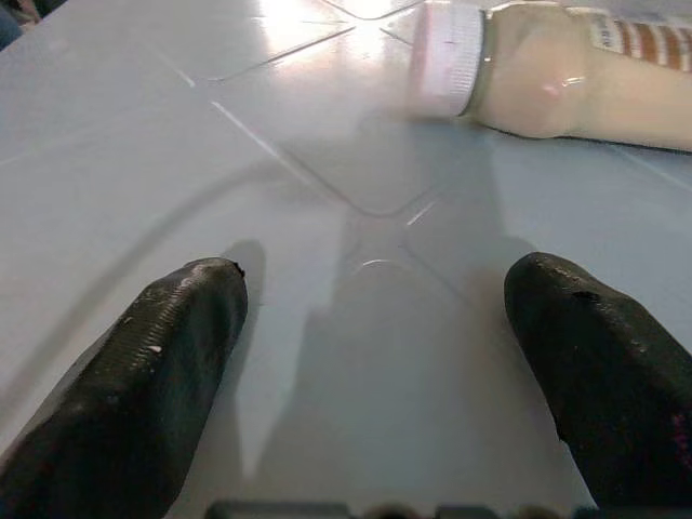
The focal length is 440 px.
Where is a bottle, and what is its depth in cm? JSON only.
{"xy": [536, 69], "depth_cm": 14.1}
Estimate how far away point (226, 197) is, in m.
0.141
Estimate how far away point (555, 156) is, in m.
0.165
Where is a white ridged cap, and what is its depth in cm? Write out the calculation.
Pixel: (448, 43)
Edges: (412, 53), (478, 64)
Size in pixels = √((478 − 412)² + (64 − 53)²) = 67 px
Real size ≈ 2.3 cm
Distance from the camera = focal length × real size ÷ size in pixels = 440 × 2.3 ÷ 67 = 15.1 cm
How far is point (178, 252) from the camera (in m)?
0.123
